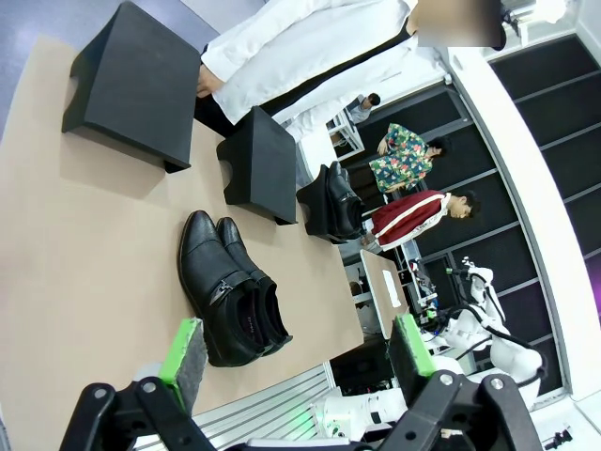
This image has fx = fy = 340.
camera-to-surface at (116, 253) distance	0.42 metres.
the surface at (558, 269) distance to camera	3.43 metres.
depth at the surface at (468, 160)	4.59 metres.
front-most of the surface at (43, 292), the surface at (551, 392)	The surface at (43, 292).
